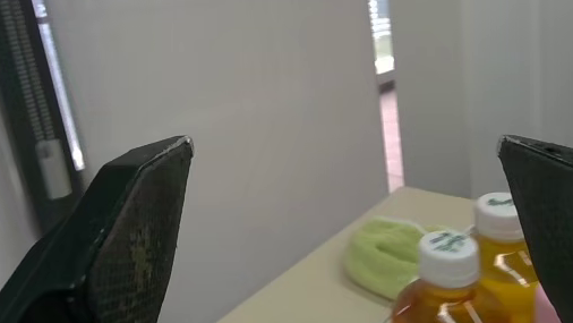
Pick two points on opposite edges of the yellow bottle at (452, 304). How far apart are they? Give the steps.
True size ~ 5.2 cm
Opposite edges: (394, 304), (501, 304)
Size in the image = 501 - 394 = 107 px
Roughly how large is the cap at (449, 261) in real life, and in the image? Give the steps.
True size ~ 3.0 cm
Opposite edges: (449, 229), (449, 288)
Size in the image = 288 - 229 = 59 px
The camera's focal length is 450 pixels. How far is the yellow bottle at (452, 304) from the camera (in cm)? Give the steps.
Depth = focal length * true size / size in the image = 450 * 5.2 / 107 = 21.9 cm
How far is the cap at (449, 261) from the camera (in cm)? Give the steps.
Depth = focal length * true size / size in the image = 450 * 3.0 / 59 = 22.9 cm
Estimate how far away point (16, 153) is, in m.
0.569
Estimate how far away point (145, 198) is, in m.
0.072
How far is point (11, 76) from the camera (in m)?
0.556
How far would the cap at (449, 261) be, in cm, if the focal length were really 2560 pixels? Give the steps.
Depth = focal length * true size / size in the image = 2560 * 3.0 / 59 = 130.2 cm
